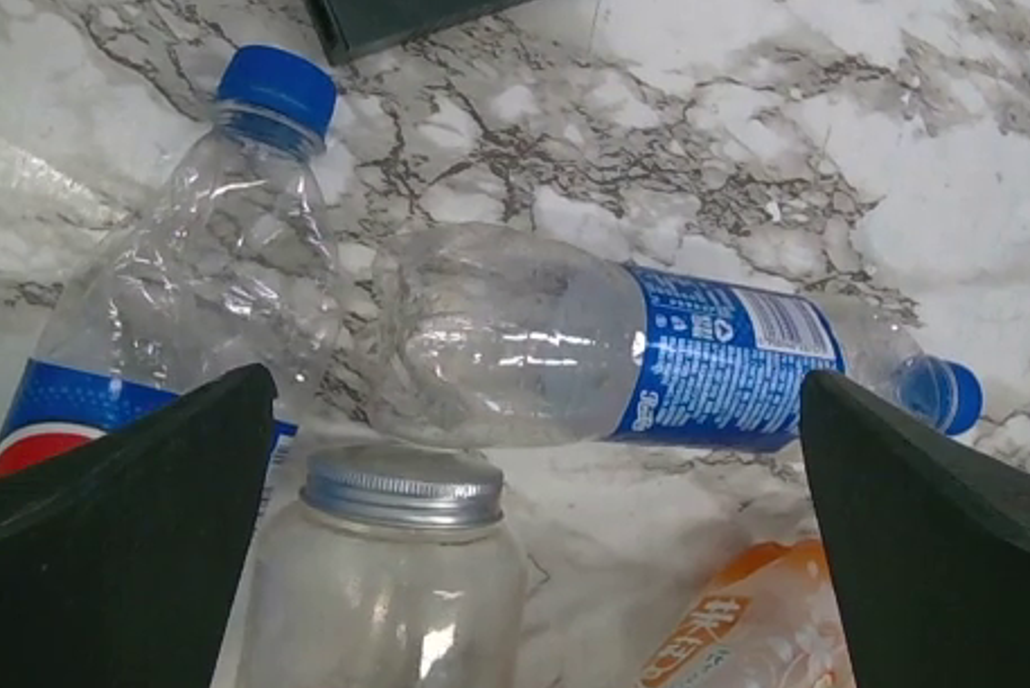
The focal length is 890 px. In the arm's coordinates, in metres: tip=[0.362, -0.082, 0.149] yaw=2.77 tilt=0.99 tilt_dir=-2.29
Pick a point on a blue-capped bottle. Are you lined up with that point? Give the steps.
Blue-capped bottle: at (185, 301)
Where the gripper would land if lowered straight down: (385, 360)
Offset right in the picture: about -0.048 m
Offset up in the picture: about 0.016 m
Picture right, in the arm's axes = (cos(yaw), sin(yaw)) = (cos(2.77), sin(2.77)) = (-0.932, 0.363)
Picture up, in the arm's axes = (-sin(yaw), cos(yaw)) = (-0.363, -0.932)
Move = offset right * picture right + offset up * picture up = -0.048 * (-0.932, 0.363) + 0.016 * (-0.363, -0.932) = (0.039, -0.032) m
Target = tip + move = (0.362, -0.082) + (0.039, -0.032) = (0.401, -0.114) m
Distance to move = sqrt(0.039^2 + (-0.032)^2) = 0.050 m
Lined up (within 0.02 m)? 0.050 >= 0.02, so no
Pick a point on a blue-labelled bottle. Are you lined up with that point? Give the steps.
Blue-labelled bottle: at (636, 357)
Where the gripper would land if lowered straight down: (385, 360)
Offset right in the picture: about 0.065 m
Offset up in the picture: about -0.001 m
Picture right, in the arm's axes = (cos(yaw), sin(yaw)) = (cos(2.77), sin(2.77)) = (-0.932, 0.363)
Picture up, in the arm's axes = (-sin(yaw), cos(yaw)) = (-0.363, -0.932)
Move = offset right * picture right + offset up * picture up = 0.065 * (-0.932, 0.363) + (-0.001) * (-0.363, -0.932) = (-0.060, 0.025) m
Target = tip + move = (0.362, -0.082) + (-0.060, 0.025) = (0.302, -0.057) m
Distance to move = sqrt((-0.060)^2 + 0.025^2) = 0.065 m
Lined up (within 0.02 m)? 0.065 >= 0.02, so no
